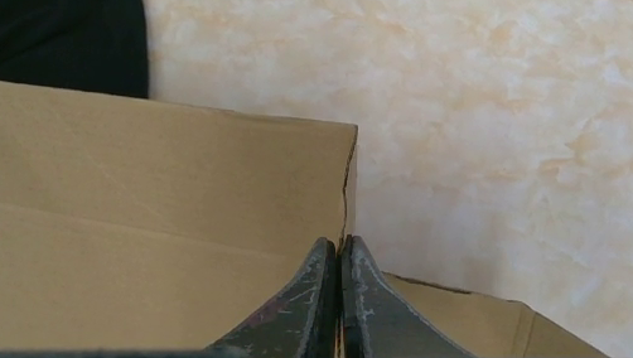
Question: Need depth of the point at (x=313, y=87) from the camera.
(A) 62.9 cm
(B) 24.8 cm
(C) 39.5 cm
Answer: C

Question: what depth is the point at (x=599, y=320) at
(A) 8.7 cm
(B) 16.7 cm
(C) 4.5 cm
(D) 32.2 cm
Answer: D

Question: Find the real distance, not the image one, between the point at (x=613, y=351) and the point at (x=396, y=19).
(A) 14.6 cm
(B) 8.1 cm
(C) 26.5 cm
Answer: C

Question: Between the point at (x=396, y=19) and the point at (x=18, y=201), what's closest to the camera?
(A) the point at (x=18, y=201)
(B) the point at (x=396, y=19)
Answer: A

